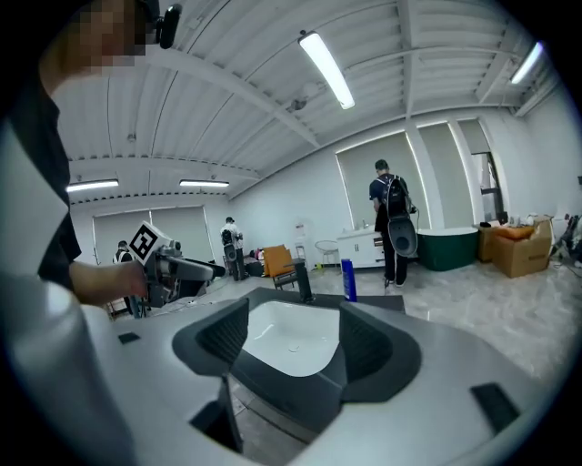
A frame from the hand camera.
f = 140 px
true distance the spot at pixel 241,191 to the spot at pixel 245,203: 0.42 m.
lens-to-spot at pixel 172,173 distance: 2.38 m.
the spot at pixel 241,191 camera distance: 4.35 m.
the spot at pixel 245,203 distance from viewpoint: 4.53 m.
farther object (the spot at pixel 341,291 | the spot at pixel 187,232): The spot at pixel 187,232.
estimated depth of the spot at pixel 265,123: 1.87 m.
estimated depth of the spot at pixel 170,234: 3.37 m.
